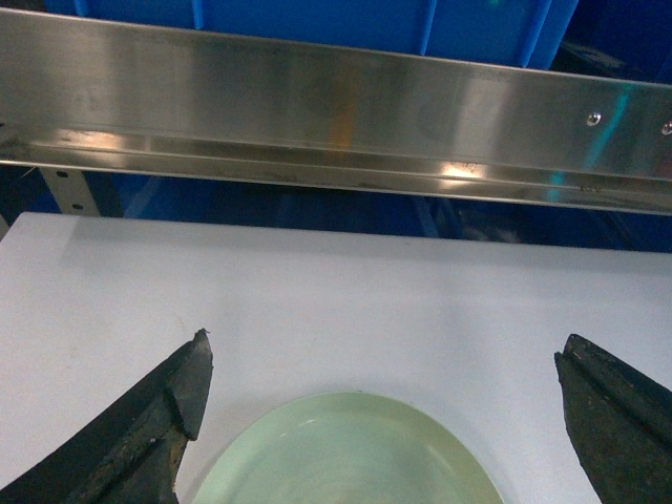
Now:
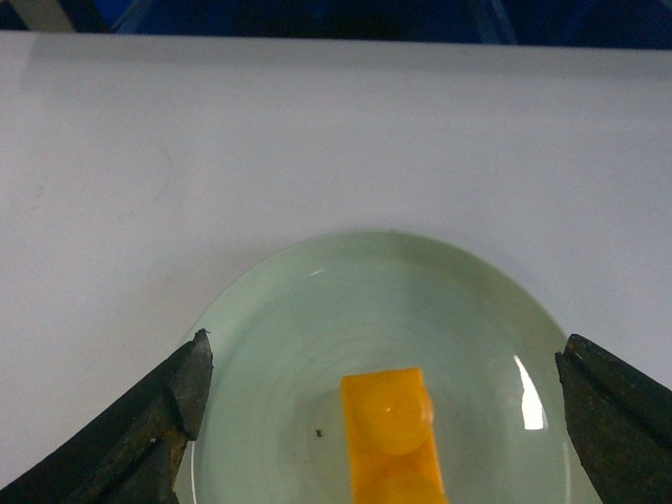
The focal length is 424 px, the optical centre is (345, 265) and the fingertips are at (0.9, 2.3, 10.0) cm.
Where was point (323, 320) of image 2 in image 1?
[307, 465]
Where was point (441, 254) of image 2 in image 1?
[397, 411]
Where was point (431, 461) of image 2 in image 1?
out of view
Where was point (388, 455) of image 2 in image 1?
out of view
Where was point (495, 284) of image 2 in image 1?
[438, 436]
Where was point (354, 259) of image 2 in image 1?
[330, 414]
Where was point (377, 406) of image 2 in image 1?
out of view
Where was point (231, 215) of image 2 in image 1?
[233, 374]
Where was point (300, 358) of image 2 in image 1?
[289, 498]
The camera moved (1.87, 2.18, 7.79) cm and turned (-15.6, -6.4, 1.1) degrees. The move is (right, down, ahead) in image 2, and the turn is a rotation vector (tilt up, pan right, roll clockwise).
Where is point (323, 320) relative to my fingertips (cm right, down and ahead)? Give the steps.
In image 1: (307, 465)
Lens distortion: small
Corrected for the turn = (307, 465) rotated by (15.6, 6.4, -1.1) degrees = (358, 337)
Disparity in x = 358 − 323 = 35 px
Pixels from centre = 358 − 345 = 13 px
Depth = (focal length × move right − pixels from centre × move ahead) / disparity = (424 × 1.87 − 13 × 7.79) / 35 = (792.88 − 101.27) / 35 = 691.61 / 35 = 19.8 cm
Right of the camera = (x − centre x) × depth / focal length = (323 − 345) × 19.8 / 424 = -1.0 cm
Down from the camera = (y − centre y) × depth / focal length = (320 − 265) × 19.8 / 424 = 2.6 cm
Offset = (right, down, depth) − fingertips = (-1.0, 2.6, 19.8) − (0.9, 2.3, 10.0) = (-1.9, 0.3, 9.8) cm
Would the fingertips close on that exact spot? no
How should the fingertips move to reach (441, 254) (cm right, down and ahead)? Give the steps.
In image 1: (397, 411)
Lens distortion: small
Corrected for the turn = (397, 411) rotated by (15.6, 6.4, -1.1) degrees = (444, 290)
Disparity in y = 290 − 254 = 36 px
Pixels from centre = 290 − 265 = 25 px
Depth = (focal length × move down − pixels from centre × move ahead) / disparity = (424 × 2.18 − 25 × 7.79) / 36 = (924.32 − 194.75) / 36 = 729.57 / 36 = 20.3 cm
Right of the camera = (x − centre x) × depth / focal length = (441 − 345) × 20.3 / 424 = 4.6 cm
Down from the camera = (y − centre y) × depth / focal length = (254 − 265) × 20.3 / 424 = -0.5 cm
Offset = (right, down, depth) − fingertips = (4.6, -0.5, 20.3) − (0.9, 2.3, 10.0) = (3.7, -2.8, 10.3) cm
Would the fingertips close on that exact spot? no
